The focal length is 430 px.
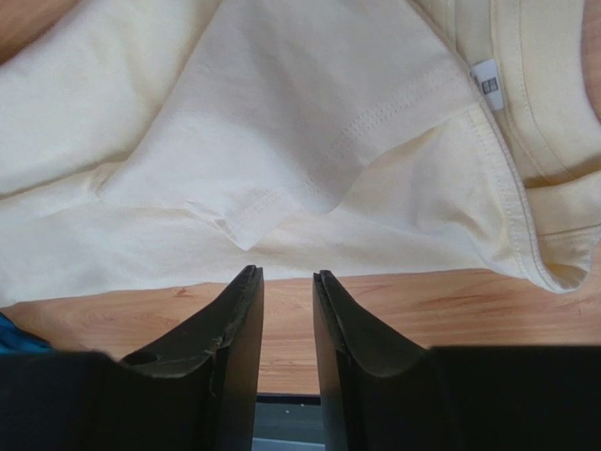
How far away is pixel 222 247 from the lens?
1.046ft

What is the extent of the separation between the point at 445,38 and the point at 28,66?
0.211 meters

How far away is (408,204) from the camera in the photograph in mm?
239

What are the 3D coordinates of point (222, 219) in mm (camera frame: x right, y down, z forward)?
(-49, -4, 270)

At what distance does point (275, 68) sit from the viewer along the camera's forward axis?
0.647ft

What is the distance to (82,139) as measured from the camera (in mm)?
266

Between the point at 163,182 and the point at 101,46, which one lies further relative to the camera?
the point at 163,182

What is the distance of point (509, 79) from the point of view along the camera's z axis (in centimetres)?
19.0

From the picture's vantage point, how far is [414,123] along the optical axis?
0.657 feet

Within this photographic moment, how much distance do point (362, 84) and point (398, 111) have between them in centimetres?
2.1

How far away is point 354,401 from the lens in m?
0.060

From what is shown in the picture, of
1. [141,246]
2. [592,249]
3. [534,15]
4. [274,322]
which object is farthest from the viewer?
[274,322]

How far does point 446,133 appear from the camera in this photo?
0.209 m

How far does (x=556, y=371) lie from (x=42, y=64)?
0.869 feet

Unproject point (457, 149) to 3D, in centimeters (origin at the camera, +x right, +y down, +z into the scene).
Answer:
(7.7, -3.7, 21.3)

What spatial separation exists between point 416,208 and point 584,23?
0.358 feet

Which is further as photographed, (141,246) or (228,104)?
(141,246)

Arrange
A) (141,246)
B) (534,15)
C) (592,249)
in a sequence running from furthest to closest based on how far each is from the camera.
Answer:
(141,246) → (592,249) → (534,15)

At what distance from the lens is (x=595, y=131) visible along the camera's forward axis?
0.650 ft

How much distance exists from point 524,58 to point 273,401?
483mm

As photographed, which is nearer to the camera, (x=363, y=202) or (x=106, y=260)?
(x=363, y=202)

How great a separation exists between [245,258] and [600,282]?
0.233 metres

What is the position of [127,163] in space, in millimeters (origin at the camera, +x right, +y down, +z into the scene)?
(-105, -37, 255)
